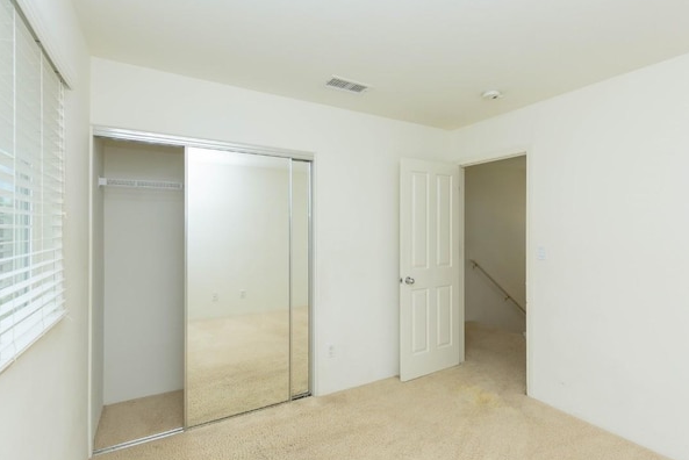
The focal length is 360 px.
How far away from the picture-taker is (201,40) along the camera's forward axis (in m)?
2.06

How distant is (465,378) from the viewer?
3.39m

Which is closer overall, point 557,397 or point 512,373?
point 557,397

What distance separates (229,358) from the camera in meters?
2.86

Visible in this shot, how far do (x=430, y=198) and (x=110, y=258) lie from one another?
2814mm

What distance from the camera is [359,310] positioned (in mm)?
3289

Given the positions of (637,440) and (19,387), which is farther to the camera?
(637,440)

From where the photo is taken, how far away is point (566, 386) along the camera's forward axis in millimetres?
2768

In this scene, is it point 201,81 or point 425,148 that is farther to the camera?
point 425,148

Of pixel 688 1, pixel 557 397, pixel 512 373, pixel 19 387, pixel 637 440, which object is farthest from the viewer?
pixel 512 373

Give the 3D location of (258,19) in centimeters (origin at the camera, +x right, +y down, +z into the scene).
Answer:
(-44, -108, 185)

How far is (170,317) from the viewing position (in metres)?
3.12

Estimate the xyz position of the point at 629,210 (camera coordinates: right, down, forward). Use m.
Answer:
(1.91, -0.13, 2.40)

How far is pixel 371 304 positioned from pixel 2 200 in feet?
8.85

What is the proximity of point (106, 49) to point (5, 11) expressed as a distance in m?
1.23

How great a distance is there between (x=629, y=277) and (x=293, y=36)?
2.64 meters

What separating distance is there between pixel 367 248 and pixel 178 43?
2108mm

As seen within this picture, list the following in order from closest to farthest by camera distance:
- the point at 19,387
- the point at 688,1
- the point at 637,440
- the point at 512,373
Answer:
the point at 19,387, the point at 688,1, the point at 637,440, the point at 512,373

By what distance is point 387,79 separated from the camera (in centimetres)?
256

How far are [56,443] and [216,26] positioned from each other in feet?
6.77

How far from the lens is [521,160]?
5.19m

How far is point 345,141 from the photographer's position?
3.20 m

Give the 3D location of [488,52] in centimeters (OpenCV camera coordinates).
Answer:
(87, -107, 216)
